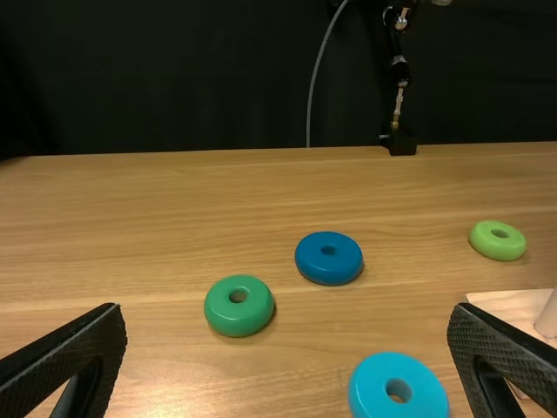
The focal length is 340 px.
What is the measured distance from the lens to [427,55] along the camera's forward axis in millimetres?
660

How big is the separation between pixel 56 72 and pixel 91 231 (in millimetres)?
367

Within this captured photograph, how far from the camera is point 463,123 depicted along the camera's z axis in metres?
0.73

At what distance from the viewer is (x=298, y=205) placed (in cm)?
44.9

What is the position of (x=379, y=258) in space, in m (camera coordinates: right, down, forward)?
(0.103, 0.053, 0.357)

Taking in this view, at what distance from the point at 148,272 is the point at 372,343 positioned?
219 millimetres

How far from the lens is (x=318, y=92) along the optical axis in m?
0.65

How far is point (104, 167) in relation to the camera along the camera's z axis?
0.55 metres

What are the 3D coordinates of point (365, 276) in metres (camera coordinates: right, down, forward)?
(0.083, 0.068, 0.333)

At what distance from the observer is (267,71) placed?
0.62m

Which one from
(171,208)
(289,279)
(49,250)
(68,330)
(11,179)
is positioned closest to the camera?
(68,330)

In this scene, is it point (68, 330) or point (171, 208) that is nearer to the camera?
point (68, 330)

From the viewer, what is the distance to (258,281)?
11.76 inches

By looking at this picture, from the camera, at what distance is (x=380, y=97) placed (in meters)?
0.67

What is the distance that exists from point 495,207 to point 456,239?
10.9 cm

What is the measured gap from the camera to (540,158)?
587 mm

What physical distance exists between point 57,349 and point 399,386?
219mm

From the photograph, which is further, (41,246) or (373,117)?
(373,117)

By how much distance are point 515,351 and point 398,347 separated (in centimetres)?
22.2

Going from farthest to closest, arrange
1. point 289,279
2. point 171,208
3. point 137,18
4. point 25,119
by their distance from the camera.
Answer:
1. point 25,119
2. point 137,18
3. point 171,208
4. point 289,279

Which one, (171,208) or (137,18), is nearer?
(171,208)

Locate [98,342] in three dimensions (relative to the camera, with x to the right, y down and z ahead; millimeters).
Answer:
(-38, 28, 70)

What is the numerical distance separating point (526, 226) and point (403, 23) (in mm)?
320
